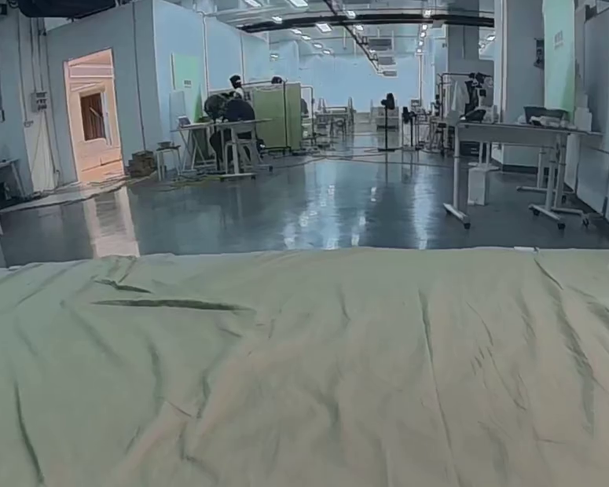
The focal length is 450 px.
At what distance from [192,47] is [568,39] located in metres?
6.079

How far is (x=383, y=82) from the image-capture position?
6.784 meters

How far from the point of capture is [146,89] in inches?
273.04

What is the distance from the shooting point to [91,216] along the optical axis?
15.784 ft

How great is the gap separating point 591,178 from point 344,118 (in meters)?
3.982

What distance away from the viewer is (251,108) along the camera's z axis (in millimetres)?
6605

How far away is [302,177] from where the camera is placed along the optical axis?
5.446 meters

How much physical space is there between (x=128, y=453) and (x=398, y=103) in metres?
6.943

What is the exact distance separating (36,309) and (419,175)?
4.727 m

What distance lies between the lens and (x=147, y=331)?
68.0cm

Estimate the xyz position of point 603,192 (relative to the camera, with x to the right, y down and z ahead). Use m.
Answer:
(2.416, -0.528, 3.151)

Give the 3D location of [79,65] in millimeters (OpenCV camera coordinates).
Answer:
(-3965, -3297, 7112)

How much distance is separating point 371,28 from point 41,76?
5616 millimetres

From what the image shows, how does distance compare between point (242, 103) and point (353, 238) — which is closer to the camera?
point (353, 238)

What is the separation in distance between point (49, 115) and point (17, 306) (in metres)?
7.826

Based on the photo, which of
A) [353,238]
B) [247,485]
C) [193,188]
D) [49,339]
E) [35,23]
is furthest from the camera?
[35,23]

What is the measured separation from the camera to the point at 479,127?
2.876 metres

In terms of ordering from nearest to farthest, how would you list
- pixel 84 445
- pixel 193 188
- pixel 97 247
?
pixel 84 445 < pixel 97 247 < pixel 193 188

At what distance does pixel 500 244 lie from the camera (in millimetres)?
2659

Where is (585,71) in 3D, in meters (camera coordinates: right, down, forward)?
(2.478, -1.715, 3.454)

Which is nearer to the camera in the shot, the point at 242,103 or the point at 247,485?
the point at 247,485

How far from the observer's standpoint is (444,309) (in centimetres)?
67.5

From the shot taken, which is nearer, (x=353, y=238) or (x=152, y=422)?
(x=152, y=422)
